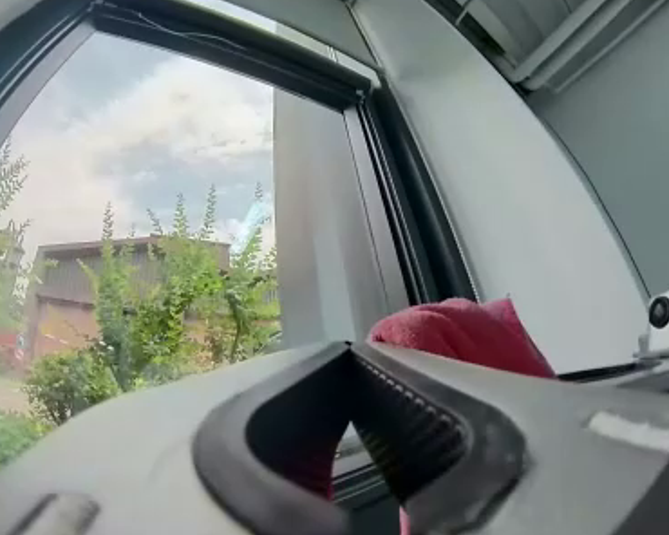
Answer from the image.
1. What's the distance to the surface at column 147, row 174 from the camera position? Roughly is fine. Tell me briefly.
Around 2.0 m.
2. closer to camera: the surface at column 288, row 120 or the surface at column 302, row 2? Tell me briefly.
The nearer one is the surface at column 302, row 2.
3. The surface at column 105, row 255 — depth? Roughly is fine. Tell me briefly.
Depth: 1.9 m.
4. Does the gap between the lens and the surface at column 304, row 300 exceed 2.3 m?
no
